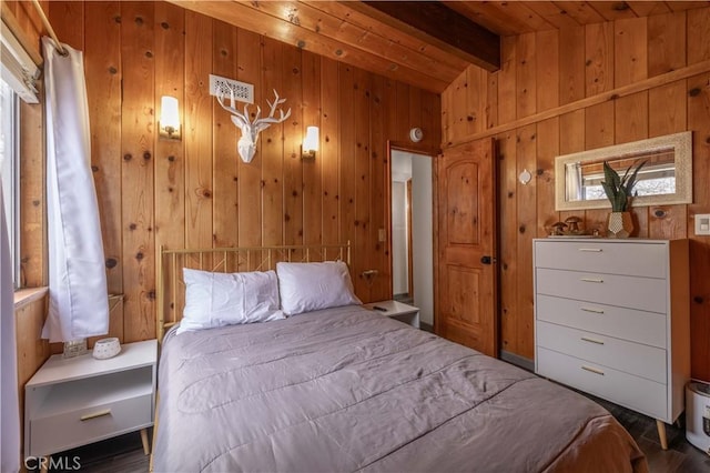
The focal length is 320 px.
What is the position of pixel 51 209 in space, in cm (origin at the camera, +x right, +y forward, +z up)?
(-164, 176, 15)

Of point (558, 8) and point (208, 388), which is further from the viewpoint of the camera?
point (558, 8)

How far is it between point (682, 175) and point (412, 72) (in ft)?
7.28

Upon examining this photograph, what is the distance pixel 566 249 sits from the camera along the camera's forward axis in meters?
2.21

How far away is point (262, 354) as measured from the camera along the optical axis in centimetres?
150

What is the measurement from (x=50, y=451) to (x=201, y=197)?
1.54 metres

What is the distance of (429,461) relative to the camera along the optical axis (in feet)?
2.68

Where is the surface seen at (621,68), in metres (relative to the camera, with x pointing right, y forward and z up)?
(1.86, 2.26, 1.17)

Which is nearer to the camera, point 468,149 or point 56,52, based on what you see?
point 56,52

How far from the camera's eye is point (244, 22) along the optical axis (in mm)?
2418

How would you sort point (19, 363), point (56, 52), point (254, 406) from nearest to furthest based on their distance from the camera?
1. point (254, 406)
2. point (19, 363)
3. point (56, 52)

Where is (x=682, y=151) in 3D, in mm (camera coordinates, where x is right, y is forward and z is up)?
(1995, 1978, 516)

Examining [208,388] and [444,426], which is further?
[208,388]

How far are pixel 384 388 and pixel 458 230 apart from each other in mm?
2385

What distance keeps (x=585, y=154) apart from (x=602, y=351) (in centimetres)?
139

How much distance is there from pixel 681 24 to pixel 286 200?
2.83 metres

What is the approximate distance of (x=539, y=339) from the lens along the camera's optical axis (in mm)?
2377

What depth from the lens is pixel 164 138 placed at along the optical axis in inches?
86.3

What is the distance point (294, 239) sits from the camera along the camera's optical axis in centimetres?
267

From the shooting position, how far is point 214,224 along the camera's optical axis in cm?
235

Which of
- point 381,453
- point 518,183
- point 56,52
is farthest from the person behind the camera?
point 518,183

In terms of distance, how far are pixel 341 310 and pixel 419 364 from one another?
3.19ft

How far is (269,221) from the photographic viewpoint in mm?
2559
